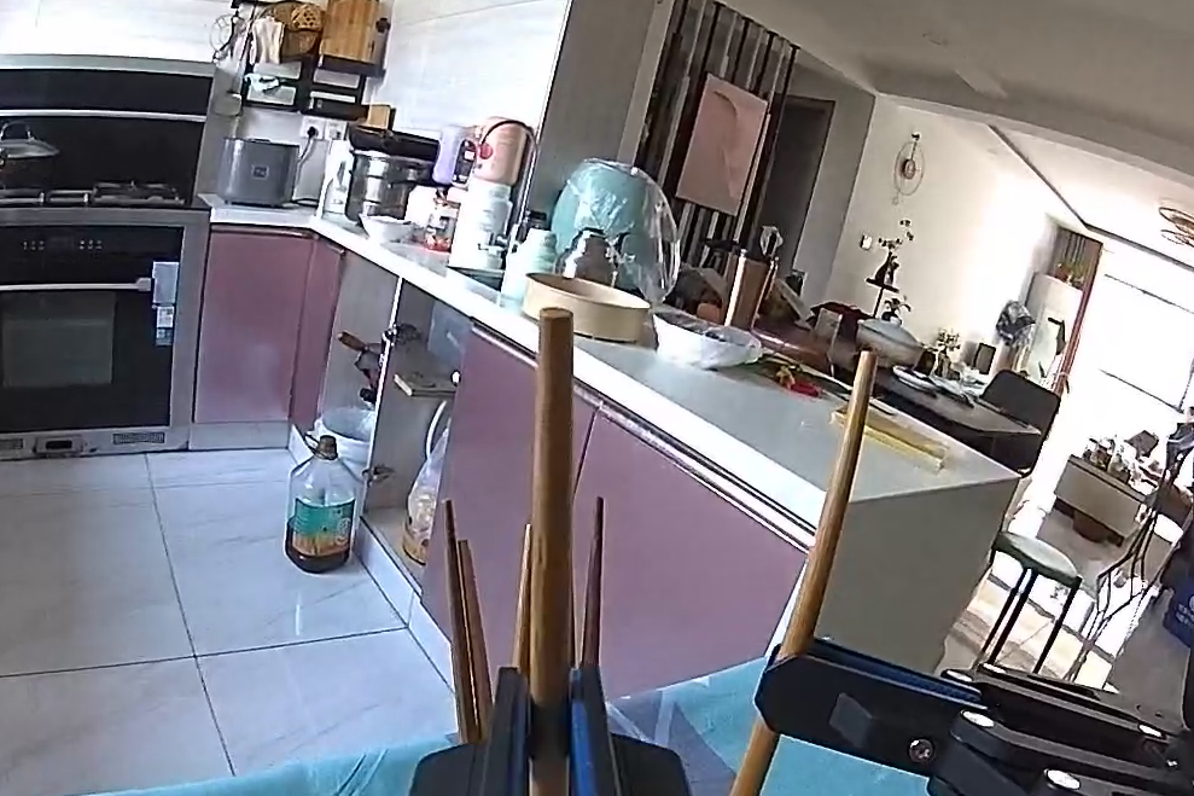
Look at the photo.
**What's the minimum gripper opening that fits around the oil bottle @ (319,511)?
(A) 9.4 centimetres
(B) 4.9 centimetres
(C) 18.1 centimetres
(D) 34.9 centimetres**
C

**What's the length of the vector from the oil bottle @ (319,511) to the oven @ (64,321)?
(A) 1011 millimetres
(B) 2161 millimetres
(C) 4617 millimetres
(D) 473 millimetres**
A

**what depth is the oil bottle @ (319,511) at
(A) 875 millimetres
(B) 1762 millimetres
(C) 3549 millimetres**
B

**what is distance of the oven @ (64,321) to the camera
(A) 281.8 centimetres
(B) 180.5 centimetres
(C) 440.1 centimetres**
B

